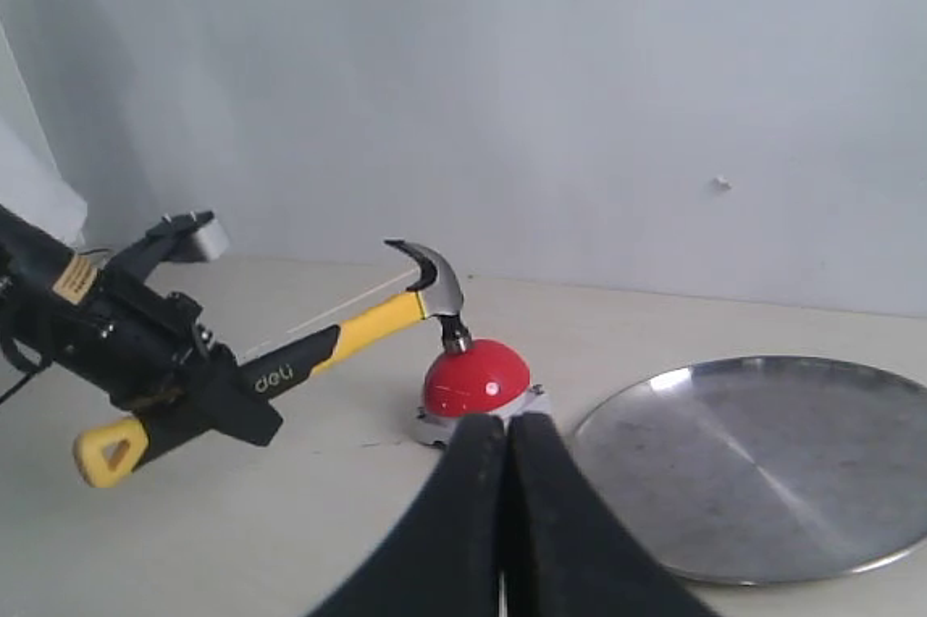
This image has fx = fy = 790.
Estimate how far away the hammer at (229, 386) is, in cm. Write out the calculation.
Physical size ~ 28.8 cm
Endpoints: (74, 459), (458, 281)
Size in the image = sqrt((458 - 74)**2 + (459 - 281)**2) = 423 px
Depth = focal length * physical size / size in the image = 790 * 28.8 / 423 = 53.8 cm
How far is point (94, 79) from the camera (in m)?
1.49
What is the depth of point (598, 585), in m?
0.07
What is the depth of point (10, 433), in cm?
89.5
